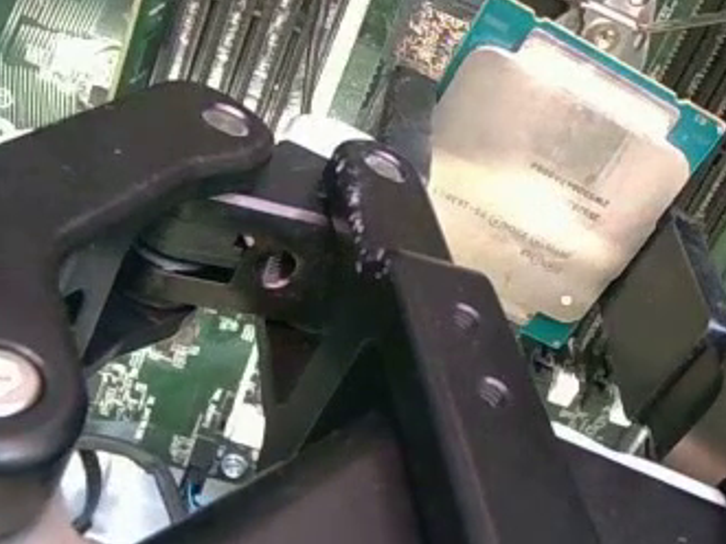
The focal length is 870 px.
How much distance separates the camera from the cpu at 566,187? A rough figure will do. Answer: 14 centimeters
How much distance separates the camera from point 18,277? A rough figure will do. Answer: 7 centimeters
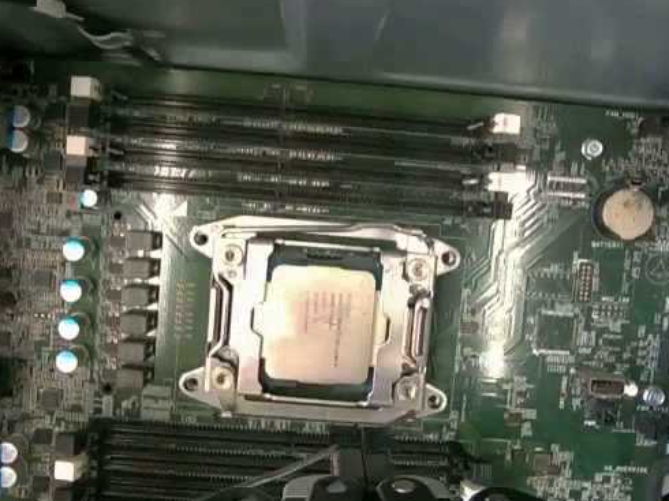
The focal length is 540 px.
How much distance separates the camera from the round coin battery at 628,213? A rough figure will do. Answer: 21 centimeters
How much distance separates the camera from the cpu at 317,328? A rough figure will do. Answer: 20 centimeters
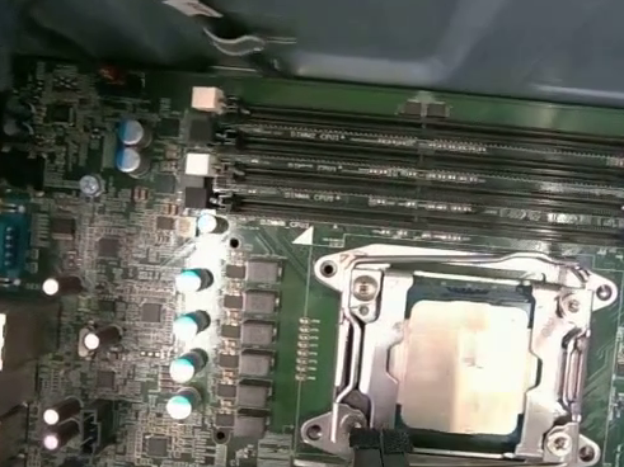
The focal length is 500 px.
How much distance separates the camera from the cpu at 467,366? A rough figure will do. Answer: 16 centimeters
How much distance separates the camera from point 544,202? A rough figure will do. Answer: 17 centimeters
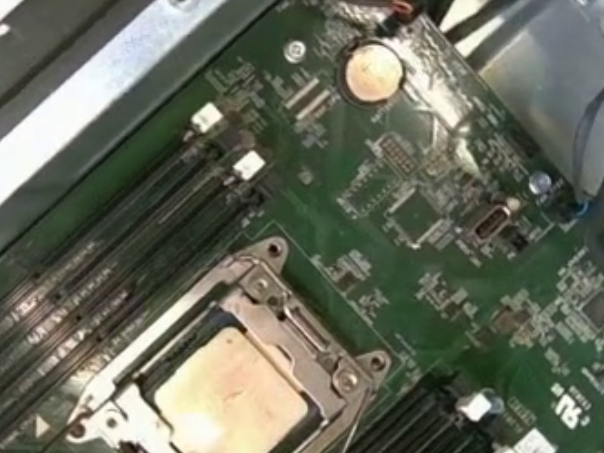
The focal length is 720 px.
How much distance separates the camera from the small flat square cpu at 230,402? A rough figure will do. Answer: 25 centimeters
How much distance separates the camera from the green motherboard at 463,230? A rough figure will do. Answer: 27 centimeters
